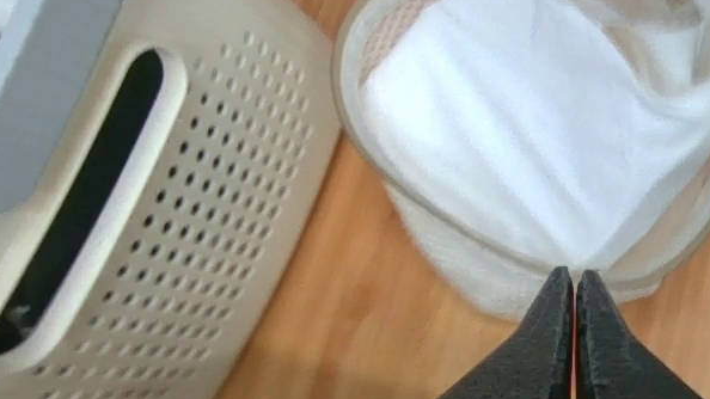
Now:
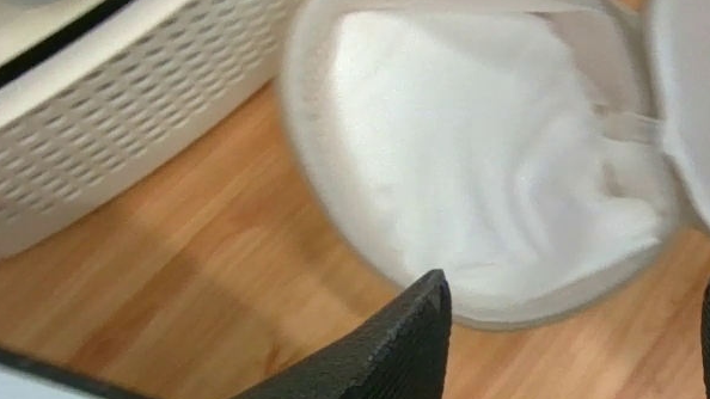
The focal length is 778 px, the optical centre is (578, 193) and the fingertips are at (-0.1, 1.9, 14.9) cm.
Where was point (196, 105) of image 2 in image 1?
[261, 232]
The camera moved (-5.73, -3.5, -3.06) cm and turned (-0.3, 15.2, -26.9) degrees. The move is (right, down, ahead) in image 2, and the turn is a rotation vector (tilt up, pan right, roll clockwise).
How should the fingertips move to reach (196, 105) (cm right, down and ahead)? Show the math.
Same point in image 1: (261, 232)
Lens distortion: small
With the camera's turn undone = (261, 232) rotated by (0.3, -15.2, 26.9) degrees = (14, 9)
Disparity in x = 14 - 196 = -182 px
Pixels from centre = 14 - 578 = -564 px
Depth = (focal length * move right - pixels from centre * move ahead) / disparity = (778 * (-5.73) - (-564) * (-3.06)) / (-182) = (-4457.94 - 1725.84) / (-182) = -6183.78 / (-182) = 34.0 cm
Right of the camera = (x - centre x) * depth / focal length = (196 - 578) * 34.0 / 778 = -16.7 cm
Down from the camera = (y - centre y) * depth / focal length = (105 - 193) * 34.0 / 778 = -3.8 cm
Offset = (right, down, depth) - fingertips = (-16.7, -3.8, 34.0) - (-0.1, 1.9, 14.9) = (-16.6, -5.7, 19.1) cm
Between the fingers? no
